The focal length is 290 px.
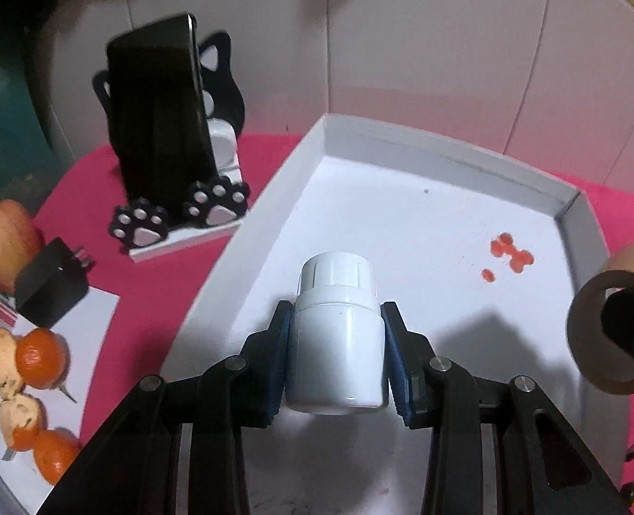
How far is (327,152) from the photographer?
0.815ft

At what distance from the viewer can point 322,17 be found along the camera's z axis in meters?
0.176

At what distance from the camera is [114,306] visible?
0.168 meters

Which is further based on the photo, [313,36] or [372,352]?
[313,36]

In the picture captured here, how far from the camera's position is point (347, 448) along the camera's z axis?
4.78 inches

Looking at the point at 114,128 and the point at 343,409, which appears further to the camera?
the point at 114,128

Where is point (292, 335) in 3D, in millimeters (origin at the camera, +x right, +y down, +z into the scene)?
(-8, 26, 94)

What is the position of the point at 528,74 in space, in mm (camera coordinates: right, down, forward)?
(198, -171, 175)

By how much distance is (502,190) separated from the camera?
212 mm

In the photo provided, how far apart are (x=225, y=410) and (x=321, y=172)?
0.211 meters

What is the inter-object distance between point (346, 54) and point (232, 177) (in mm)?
145

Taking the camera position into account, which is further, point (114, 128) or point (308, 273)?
point (114, 128)

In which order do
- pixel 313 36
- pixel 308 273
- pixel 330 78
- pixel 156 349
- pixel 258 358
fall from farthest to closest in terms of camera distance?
pixel 330 78 > pixel 313 36 > pixel 156 349 > pixel 308 273 > pixel 258 358

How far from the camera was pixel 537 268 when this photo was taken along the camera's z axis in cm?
17.5

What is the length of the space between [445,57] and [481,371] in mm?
246

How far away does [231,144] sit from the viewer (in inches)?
8.61

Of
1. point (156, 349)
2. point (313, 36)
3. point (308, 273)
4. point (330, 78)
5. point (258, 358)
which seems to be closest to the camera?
point (258, 358)

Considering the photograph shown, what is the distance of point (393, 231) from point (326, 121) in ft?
0.358

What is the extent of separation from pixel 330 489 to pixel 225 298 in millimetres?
115

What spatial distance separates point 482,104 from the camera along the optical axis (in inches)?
8.44

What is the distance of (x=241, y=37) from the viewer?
0.635 ft

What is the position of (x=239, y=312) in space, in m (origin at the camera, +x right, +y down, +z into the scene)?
(-0.046, 0.033, 0.165)

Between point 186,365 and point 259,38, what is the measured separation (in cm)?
25.2
